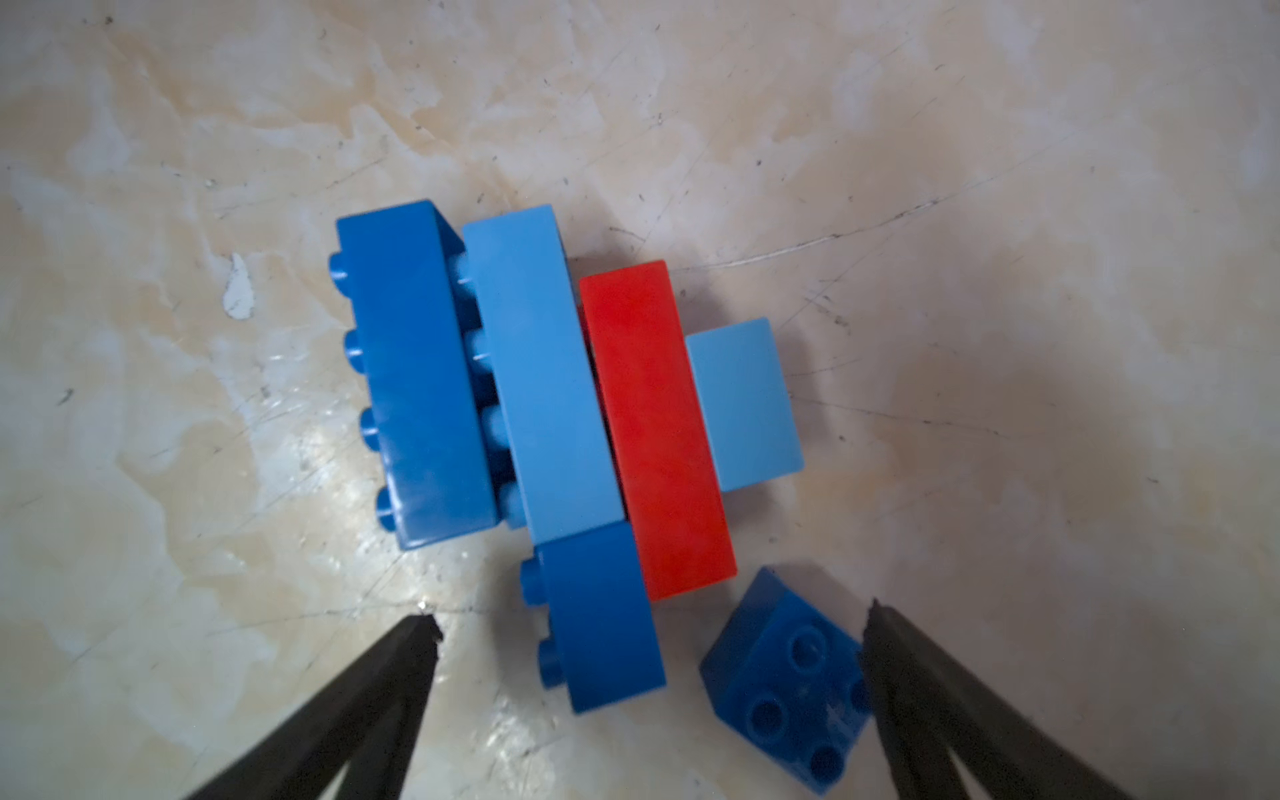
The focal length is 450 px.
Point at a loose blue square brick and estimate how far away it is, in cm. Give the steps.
Position in the image: (791, 683)
Opposite edges: (748, 740), (837, 627)
Size in the image = √((837 - 748)² + (740 - 627)²) = 144 px
Real size ≈ 3.0 cm
Depth = focal length × real size / size in the image = 450 × 3.0 / 144 = 9.4 cm
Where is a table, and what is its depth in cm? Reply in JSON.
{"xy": [207, 484], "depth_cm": 11.4}
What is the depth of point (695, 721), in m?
0.119
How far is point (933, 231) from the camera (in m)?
0.136
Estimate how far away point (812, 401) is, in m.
0.129
